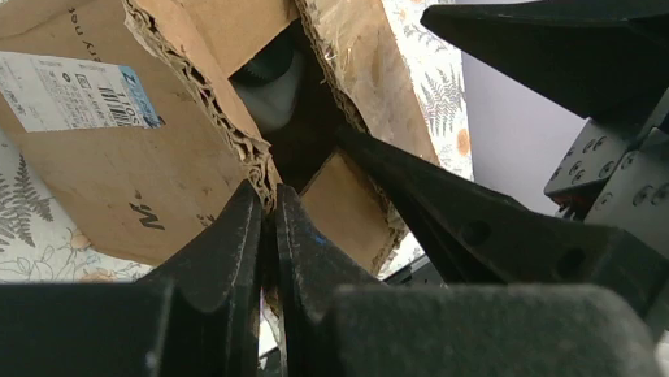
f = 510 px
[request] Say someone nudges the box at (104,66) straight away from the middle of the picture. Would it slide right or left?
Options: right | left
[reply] left
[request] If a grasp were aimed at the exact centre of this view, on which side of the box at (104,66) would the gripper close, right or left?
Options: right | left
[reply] right
